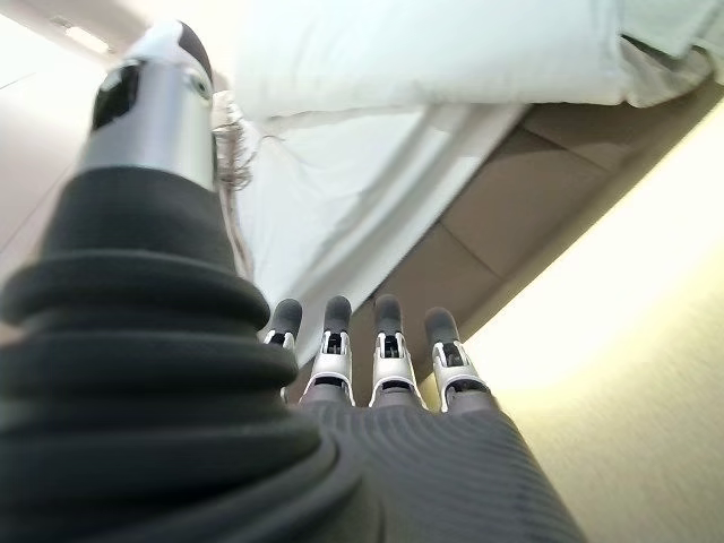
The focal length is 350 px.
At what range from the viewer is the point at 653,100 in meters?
0.464

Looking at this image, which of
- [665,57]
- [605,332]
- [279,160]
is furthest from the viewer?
[279,160]

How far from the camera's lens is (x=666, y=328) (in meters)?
0.568

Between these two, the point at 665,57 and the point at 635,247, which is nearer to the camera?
the point at 665,57

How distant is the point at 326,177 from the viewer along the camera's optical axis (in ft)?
2.483

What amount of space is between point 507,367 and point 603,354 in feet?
0.523

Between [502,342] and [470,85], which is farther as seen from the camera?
[502,342]

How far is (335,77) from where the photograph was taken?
0.703 metres

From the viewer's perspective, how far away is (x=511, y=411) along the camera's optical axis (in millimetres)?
678

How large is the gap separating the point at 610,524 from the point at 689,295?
0.360 meters

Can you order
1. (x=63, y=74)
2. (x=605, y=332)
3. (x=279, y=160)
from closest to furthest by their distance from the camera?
1. (x=605, y=332)
2. (x=279, y=160)
3. (x=63, y=74)

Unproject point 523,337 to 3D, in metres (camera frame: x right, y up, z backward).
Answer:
(0.367, -0.177, -0.710)

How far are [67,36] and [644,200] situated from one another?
3.552 meters

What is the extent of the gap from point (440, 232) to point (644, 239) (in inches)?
13.21

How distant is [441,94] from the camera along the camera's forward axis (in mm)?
554

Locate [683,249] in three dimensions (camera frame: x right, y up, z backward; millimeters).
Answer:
(558, -4, -587)

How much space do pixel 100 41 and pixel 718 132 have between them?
3463mm

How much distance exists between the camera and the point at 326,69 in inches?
28.49

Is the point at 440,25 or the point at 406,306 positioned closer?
the point at 440,25

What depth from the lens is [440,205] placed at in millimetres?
689

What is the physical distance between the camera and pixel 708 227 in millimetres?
573

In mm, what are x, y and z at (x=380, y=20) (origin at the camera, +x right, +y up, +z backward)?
(76, 388, -627)

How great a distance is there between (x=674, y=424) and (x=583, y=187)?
364mm
